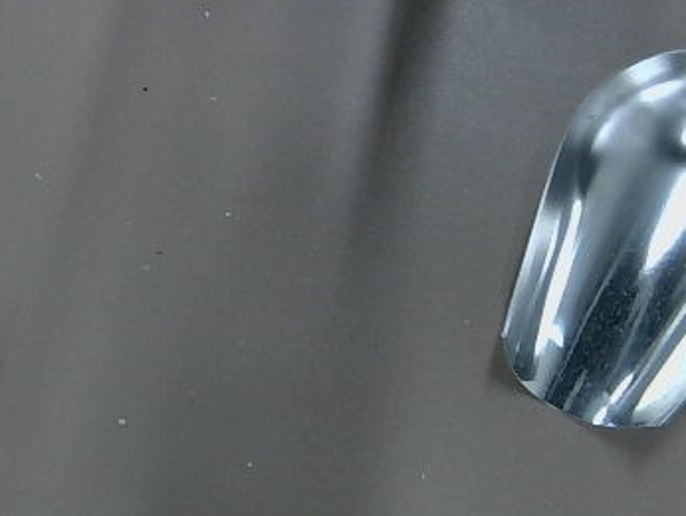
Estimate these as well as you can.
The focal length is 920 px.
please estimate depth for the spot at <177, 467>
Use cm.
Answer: about 37.6 cm
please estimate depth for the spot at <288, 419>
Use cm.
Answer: about 37.7 cm
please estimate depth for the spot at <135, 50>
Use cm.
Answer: about 40.3 cm
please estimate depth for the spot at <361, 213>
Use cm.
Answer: about 38.9 cm
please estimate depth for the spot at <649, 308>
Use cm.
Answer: about 35.5 cm
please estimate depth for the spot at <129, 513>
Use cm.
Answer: about 37.4 cm
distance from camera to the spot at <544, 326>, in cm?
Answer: about 36.0 cm
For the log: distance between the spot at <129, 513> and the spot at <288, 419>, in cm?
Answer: about 7.4 cm
